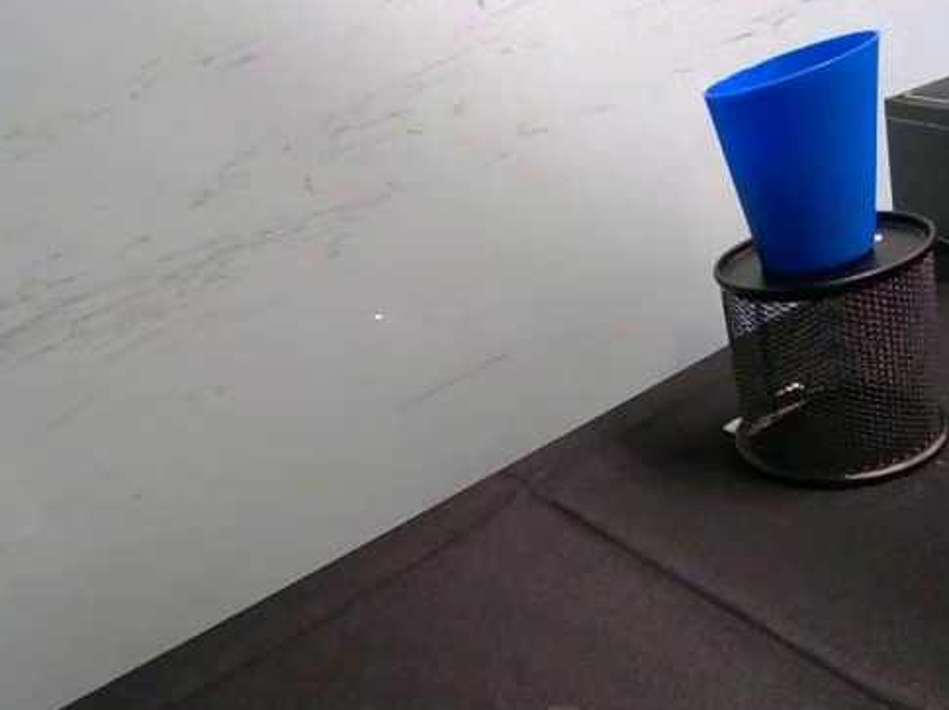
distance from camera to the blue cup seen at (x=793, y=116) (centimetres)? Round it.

29

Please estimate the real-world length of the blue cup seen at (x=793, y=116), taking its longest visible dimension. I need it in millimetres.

94

